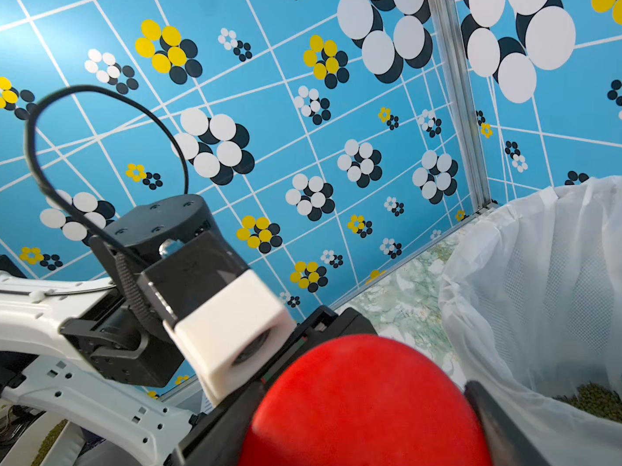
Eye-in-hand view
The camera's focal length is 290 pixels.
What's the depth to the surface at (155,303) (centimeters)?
Its depth is about 10.8 cm.

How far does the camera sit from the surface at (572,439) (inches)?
Roughly 5.6 in.

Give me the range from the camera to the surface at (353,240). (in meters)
Roughly 0.754 m.

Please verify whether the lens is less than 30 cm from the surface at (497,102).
Nope

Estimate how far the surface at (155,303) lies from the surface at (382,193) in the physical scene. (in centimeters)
Best guess: 67.2 cm.

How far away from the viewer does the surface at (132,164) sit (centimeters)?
It's about 59.7 cm away.

